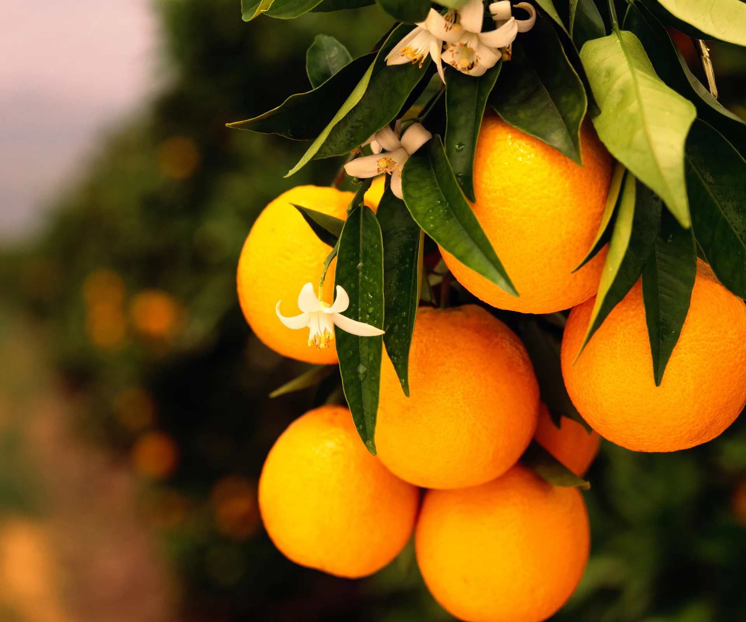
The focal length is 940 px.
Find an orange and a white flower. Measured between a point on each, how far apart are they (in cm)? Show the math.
Orange: pixel (536, 218), depth ~ 35.8 cm
White flower: pixel (325, 317), depth ~ 36.9 cm
Difference in the image plane ~ 8.9 cm
Depth difference = 36.9 - 35.8 = 1.1 cm
Total distance = sqrt(difference in the image plane**2 + depth difference**2) = sqrt(8.9**2 + 1.1**2) = 9.0 cm
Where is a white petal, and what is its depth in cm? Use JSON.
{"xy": [355, 326], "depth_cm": 36.1}
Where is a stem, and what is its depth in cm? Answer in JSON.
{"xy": [706, 65], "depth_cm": 40.1}
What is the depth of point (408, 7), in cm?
32.8
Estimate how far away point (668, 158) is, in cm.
31.0
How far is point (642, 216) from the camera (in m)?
0.355
